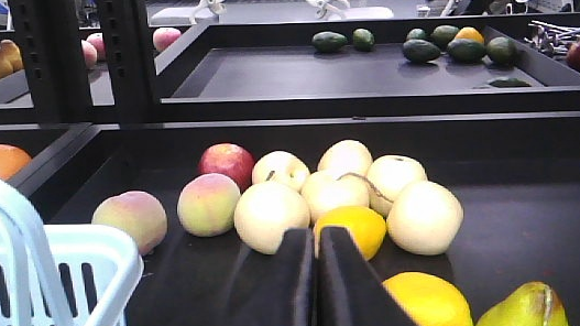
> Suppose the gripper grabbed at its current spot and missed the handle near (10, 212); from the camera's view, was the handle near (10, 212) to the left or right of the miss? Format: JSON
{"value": "left"}
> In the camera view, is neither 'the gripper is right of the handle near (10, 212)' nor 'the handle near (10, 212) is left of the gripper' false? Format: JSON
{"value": "yes"}
